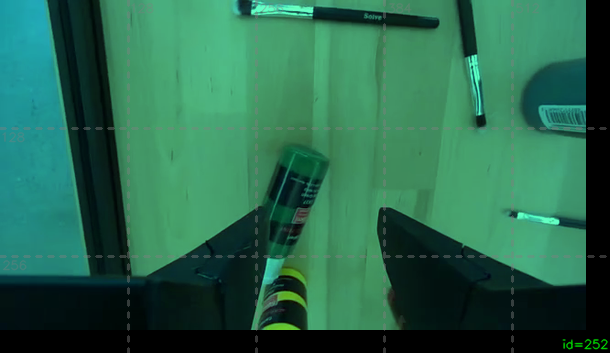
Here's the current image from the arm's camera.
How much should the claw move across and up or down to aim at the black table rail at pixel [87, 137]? Left: 0.156 metres, up: 0.005 metres.
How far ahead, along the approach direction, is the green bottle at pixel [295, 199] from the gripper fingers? ~0.079 metres.
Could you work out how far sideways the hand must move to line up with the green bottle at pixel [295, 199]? Left: 0.011 metres.
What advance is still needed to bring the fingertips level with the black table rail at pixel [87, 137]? ~0.103 metres.
